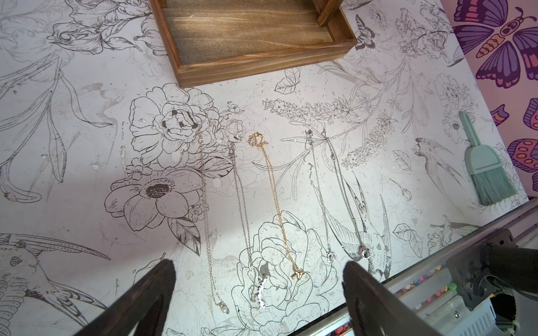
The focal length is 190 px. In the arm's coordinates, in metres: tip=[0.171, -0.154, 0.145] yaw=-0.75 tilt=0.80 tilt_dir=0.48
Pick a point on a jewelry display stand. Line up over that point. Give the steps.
Jewelry display stand: at (261, 67)
Where the gripper would land: (222, 243)
Gap right in the picture ≈ 0.039 m
Gap up in the picture ≈ 0.218 m
Picture right, in the arm's axes = (cos(yaw), sin(yaw)) = (cos(-0.75), sin(-0.75)) = (0.732, -0.682)
Picture up, in the arm's axes = (-sin(yaw), cos(yaw)) = (0.682, 0.732)
Move = gap right × picture right + gap up × picture up = 0.039 × (0.732, -0.682) + 0.218 × (0.682, 0.732) = (0.177, 0.133) m
Goal = tip + move = (0.171, -0.154) + (0.177, 0.133) = (0.348, -0.021) m
Length of the move = √(0.177² + 0.133²) = 0.221 m
Lined up already (within 0.02 m)? 0.221 ≥ 0.02, so no
